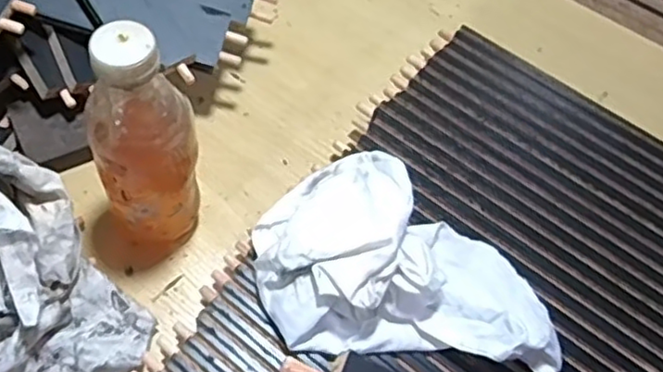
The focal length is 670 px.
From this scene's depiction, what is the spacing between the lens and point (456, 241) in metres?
0.511

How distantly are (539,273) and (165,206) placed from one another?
0.283 metres

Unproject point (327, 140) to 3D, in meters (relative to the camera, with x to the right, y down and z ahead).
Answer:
(-0.005, -0.042, 0.608)

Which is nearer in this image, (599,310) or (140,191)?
(140,191)

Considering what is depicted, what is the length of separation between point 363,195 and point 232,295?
11.6 cm

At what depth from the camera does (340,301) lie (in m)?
0.439

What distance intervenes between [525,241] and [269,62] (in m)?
0.292

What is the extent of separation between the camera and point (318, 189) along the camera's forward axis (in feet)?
1.644

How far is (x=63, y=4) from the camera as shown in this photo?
537 millimetres

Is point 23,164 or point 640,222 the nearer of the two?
point 23,164

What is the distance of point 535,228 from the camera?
533 mm

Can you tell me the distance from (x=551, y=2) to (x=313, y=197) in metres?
0.416

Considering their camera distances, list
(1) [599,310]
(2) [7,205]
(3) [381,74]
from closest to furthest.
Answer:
(2) [7,205], (1) [599,310], (3) [381,74]

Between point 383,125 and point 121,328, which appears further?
point 383,125

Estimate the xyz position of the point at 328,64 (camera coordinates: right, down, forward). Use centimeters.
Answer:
(-0.4, -12.1, 65.7)

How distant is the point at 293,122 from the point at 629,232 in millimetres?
293

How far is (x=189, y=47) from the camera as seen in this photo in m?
0.549

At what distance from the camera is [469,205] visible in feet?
1.760

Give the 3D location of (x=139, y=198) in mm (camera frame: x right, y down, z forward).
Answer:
(-137, 9, 465)

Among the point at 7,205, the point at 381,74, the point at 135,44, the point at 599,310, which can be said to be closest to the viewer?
the point at 135,44

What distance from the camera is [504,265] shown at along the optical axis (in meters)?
0.508

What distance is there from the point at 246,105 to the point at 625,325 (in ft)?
1.178

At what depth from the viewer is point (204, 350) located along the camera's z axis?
449 millimetres
